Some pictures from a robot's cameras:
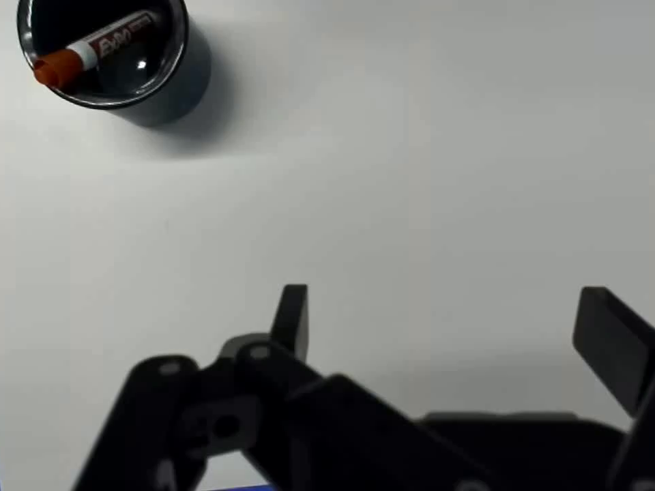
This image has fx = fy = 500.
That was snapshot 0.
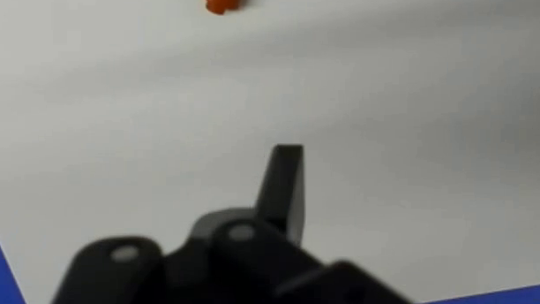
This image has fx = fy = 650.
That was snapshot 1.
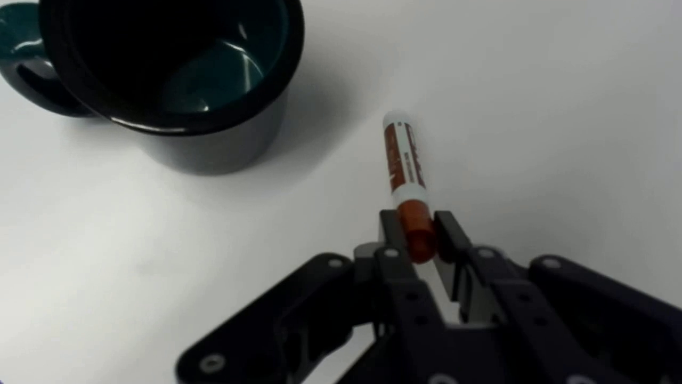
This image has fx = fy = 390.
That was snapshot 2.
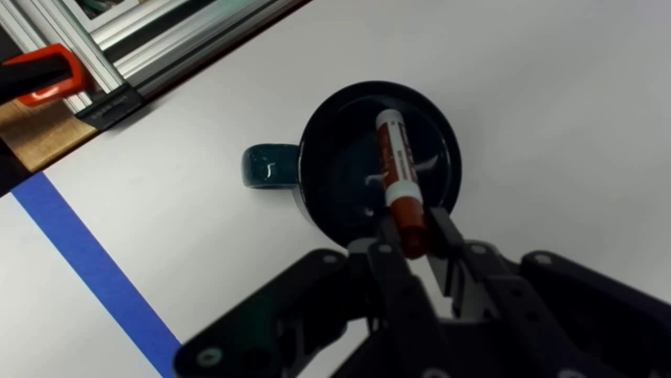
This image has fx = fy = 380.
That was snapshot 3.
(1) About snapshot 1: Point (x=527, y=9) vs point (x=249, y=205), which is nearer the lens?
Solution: point (x=527, y=9)
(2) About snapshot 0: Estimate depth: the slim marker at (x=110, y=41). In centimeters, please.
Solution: 34.0
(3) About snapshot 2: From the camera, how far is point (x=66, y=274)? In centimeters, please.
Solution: 21.2
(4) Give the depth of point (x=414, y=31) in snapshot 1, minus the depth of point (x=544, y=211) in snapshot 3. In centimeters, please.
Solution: -6.5
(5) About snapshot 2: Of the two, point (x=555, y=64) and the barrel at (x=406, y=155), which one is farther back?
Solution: point (x=555, y=64)
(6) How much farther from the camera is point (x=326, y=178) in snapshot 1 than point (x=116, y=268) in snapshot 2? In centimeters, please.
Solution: 11.1
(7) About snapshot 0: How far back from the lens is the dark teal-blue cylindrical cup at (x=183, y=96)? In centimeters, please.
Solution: 36.7
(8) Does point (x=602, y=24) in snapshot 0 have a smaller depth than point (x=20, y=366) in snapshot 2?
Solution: no
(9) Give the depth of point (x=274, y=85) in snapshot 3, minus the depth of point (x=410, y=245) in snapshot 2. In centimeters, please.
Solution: 14.7
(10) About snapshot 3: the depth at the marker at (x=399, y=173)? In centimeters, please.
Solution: 19.0
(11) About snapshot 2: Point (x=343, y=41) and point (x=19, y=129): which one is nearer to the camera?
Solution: point (x=19, y=129)
